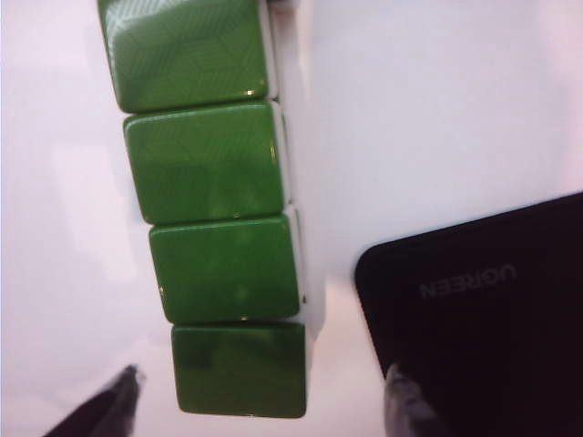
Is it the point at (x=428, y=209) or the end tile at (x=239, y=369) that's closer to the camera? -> Weighing the point at (x=428, y=209) against the end tile at (x=239, y=369) for camera distance, the nearer is the end tile at (x=239, y=369).
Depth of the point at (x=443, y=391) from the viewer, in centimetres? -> Measured from the camera, the point at (x=443, y=391) is 17.1 cm away.
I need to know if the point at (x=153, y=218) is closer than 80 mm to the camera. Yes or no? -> no
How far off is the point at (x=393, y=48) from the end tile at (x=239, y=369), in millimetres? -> As the crow flies, the end tile at (x=239, y=369) to the point at (x=393, y=48) is 121 mm.
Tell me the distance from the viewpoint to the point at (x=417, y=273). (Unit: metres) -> The estimated depth of the point at (x=417, y=273) from the camera is 0.160 m.
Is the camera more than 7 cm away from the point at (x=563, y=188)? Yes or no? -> yes
